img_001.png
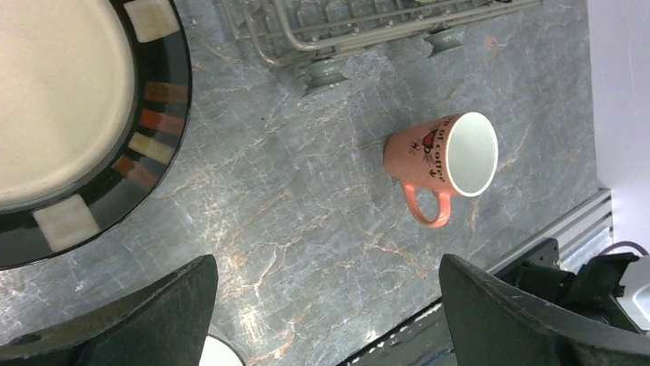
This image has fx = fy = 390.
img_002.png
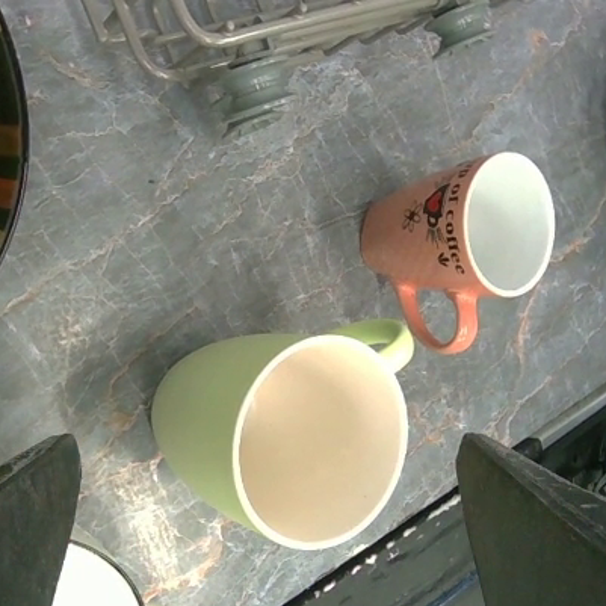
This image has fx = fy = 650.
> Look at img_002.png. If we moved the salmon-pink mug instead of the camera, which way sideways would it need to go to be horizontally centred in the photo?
left
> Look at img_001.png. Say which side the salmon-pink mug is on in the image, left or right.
right
